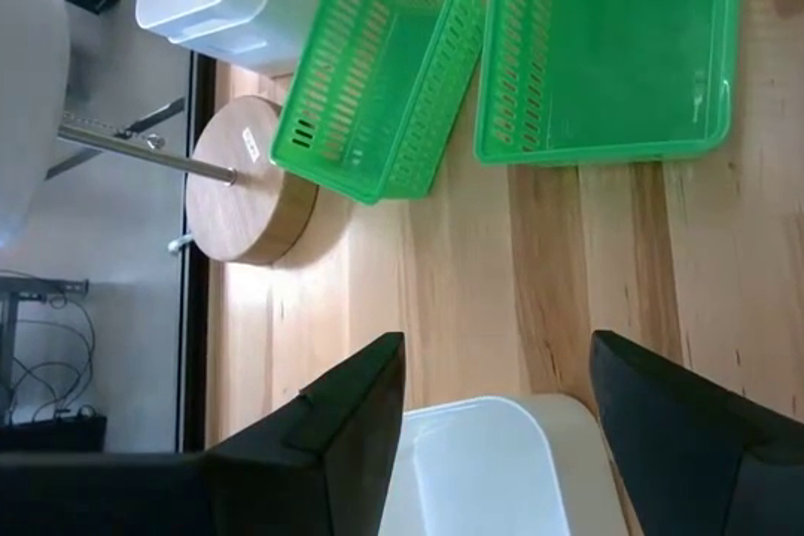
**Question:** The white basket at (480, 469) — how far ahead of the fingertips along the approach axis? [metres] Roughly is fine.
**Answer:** Something like 0.13 metres.

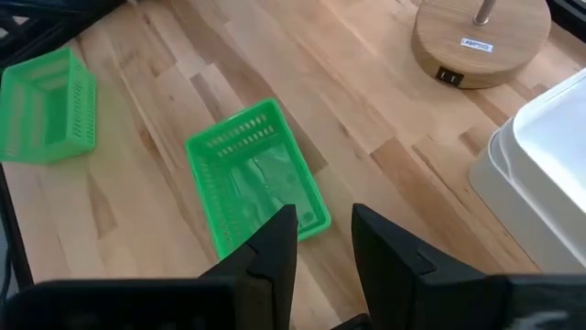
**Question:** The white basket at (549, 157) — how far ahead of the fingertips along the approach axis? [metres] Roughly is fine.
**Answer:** Something like 0.14 metres.

